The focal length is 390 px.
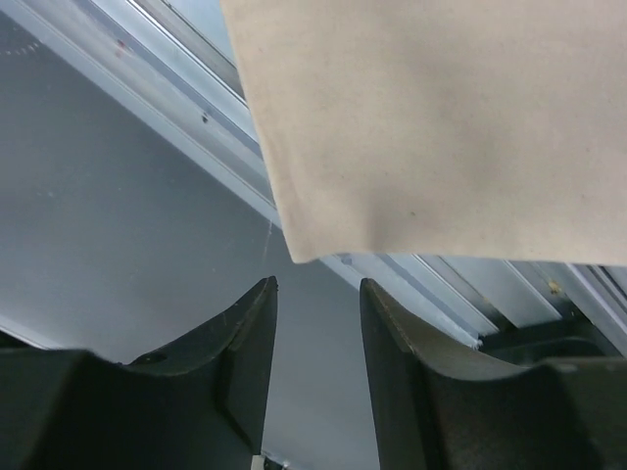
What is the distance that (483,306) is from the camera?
0.583 feet

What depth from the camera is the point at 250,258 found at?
0.198 m

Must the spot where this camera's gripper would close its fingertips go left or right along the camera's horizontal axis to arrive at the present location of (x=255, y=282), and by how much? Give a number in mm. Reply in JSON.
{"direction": "left", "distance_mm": 35}

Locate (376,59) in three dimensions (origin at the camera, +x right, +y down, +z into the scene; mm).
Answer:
(16, -53, 111)

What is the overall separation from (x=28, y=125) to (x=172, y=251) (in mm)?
87

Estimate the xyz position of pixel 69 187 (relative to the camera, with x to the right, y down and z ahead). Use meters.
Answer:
(-0.132, -0.028, 0.199)

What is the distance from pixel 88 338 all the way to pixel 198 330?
0.365 meters

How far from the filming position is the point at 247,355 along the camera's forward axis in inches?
3.56

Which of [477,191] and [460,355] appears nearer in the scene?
[460,355]

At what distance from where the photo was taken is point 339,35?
0.109 metres

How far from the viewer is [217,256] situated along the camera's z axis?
20.6 centimetres

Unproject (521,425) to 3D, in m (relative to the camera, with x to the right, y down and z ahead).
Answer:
(0.019, 0.018, 0.037)

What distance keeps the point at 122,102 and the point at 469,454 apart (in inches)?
6.21

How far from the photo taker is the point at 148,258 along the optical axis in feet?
0.752

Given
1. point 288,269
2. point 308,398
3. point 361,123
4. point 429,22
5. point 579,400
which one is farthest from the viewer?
point 308,398

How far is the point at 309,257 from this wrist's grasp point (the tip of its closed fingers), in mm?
29

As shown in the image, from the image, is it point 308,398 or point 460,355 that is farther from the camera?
point 308,398

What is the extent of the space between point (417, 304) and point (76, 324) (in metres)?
0.335

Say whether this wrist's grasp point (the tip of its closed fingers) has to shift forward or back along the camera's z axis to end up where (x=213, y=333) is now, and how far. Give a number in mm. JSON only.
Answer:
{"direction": "back", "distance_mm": 58}

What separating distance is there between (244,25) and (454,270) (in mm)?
123

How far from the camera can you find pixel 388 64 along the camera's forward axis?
0.111m

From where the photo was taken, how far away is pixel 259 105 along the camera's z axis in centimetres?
13.2

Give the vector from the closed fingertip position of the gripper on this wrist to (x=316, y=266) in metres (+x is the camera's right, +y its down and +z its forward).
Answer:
(-0.001, -0.005, 0.039)

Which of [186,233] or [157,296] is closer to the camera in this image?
[186,233]

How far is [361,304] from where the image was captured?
146 millimetres

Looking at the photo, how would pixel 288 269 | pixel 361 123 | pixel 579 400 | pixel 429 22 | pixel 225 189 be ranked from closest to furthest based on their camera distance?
pixel 579 400, pixel 429 22, pixel 361 123, pixel 225 189, pixel 288 269
